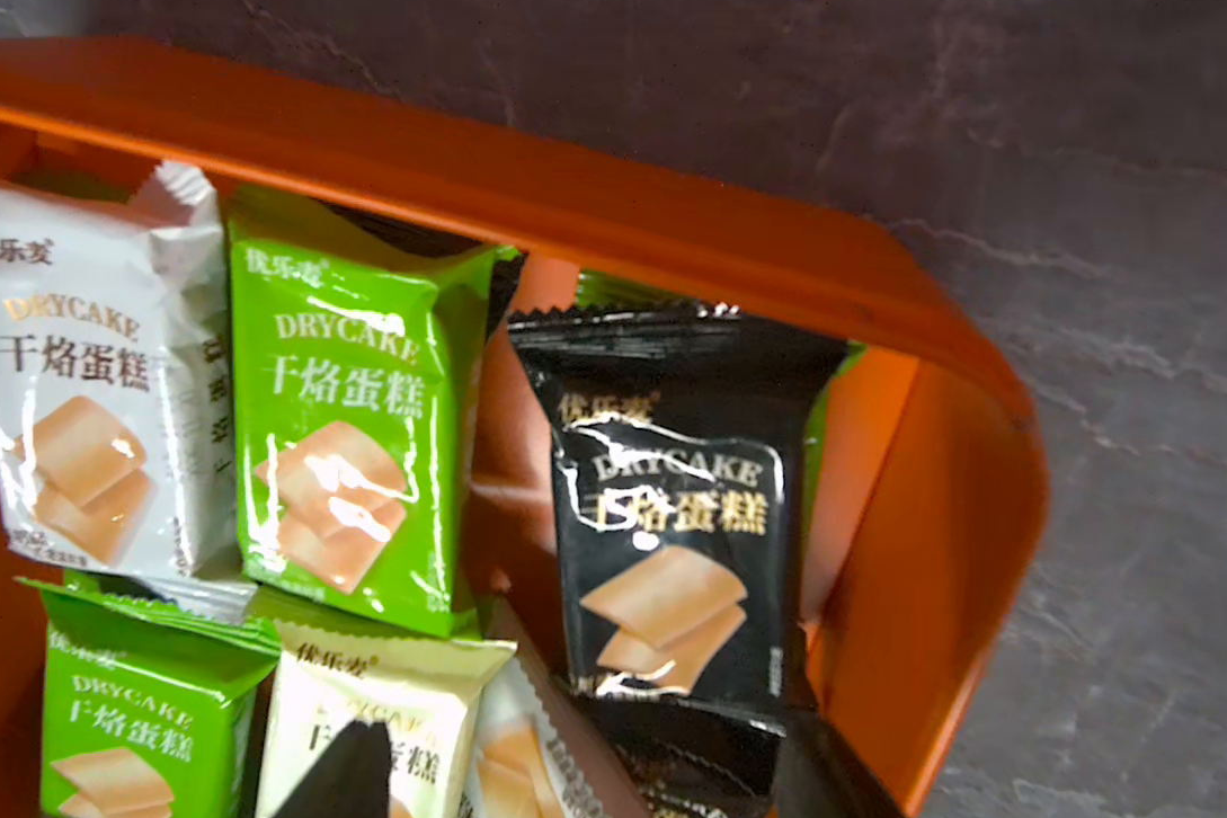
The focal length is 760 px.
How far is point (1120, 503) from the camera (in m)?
0.153
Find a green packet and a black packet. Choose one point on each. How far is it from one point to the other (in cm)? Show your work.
Green packet: pixel (358, 321), depth ≈ 13.3 cm
Black packet: pixel (674, 392), depth ≈ 12.8 cm
Offset across the image ≈ 5.6 cm
Depth offset = 13.3 - 12.8 = 0.5 cm
Straight-line distance = √(offset across the image² + depth offset²) = √(5.6² + 0.5²) = 5.6 cm
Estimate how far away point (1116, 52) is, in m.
0.128
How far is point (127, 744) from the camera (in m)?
0.173
